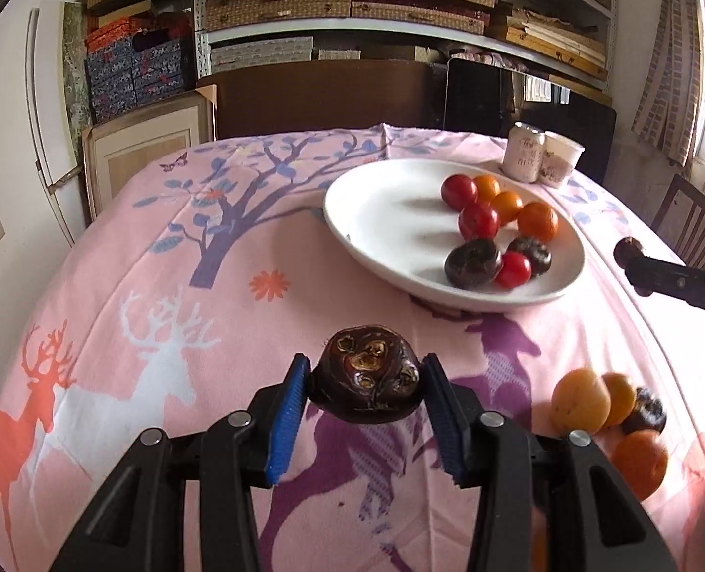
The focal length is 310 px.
Locate a dark brown fruit and estimate the distance from the camera (millimetres).
Answer:
column 369, row 374, 105 mm
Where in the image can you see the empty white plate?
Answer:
Empty white plate not visible.
is the pink tablecloth at column 170, row 307 further away than 90 mm from cam
Answer:
Yes.
plate visible?
Answer:
Yes.
